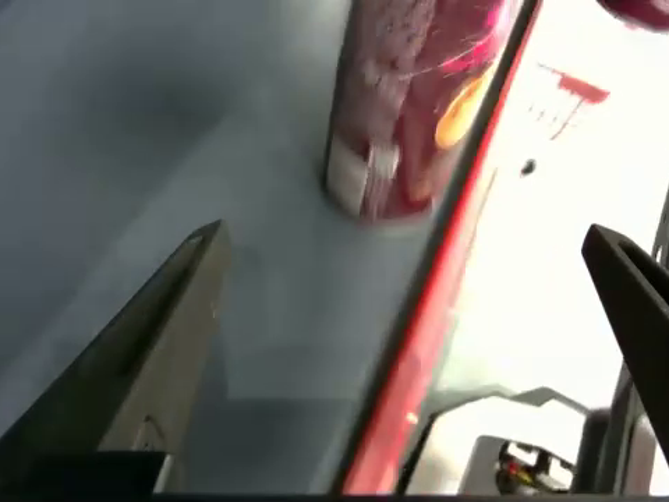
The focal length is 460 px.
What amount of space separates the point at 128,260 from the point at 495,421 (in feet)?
2.909

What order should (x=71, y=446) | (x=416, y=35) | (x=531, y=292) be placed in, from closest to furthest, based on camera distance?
(x=71, y=446), (x=416, y=35), (x=531, y=292)

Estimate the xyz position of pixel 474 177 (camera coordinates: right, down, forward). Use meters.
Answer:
(0.081, -0.042, 0.259)

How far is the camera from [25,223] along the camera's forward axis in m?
0.229

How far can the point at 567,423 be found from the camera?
947mm

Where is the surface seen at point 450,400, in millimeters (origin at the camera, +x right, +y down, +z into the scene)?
(289, 373, 1107)

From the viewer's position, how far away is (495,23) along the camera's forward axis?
5.88 inches

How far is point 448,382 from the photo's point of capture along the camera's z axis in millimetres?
1134

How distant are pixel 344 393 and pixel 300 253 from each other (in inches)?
2.82

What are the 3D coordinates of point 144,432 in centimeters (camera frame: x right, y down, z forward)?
(-3.2, 3.1, 8.0)

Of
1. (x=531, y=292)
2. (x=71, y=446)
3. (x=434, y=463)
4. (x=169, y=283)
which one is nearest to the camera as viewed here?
(x=71, y=446)

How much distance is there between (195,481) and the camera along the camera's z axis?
0.591 feet

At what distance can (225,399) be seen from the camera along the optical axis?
0.638ft

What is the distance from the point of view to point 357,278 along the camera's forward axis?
222 millimetres

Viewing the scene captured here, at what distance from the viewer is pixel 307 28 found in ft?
1.006

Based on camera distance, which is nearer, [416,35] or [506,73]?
[416,35]

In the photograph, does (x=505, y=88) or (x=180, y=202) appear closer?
(x=180, y=202)

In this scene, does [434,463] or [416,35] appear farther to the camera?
[434,463]

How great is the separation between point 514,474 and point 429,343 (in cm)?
83.9

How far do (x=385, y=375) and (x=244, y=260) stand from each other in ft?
0.284

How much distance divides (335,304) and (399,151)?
7.6 centimetres

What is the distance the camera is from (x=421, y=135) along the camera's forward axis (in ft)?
0.613

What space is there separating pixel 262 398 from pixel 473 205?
15.3cm
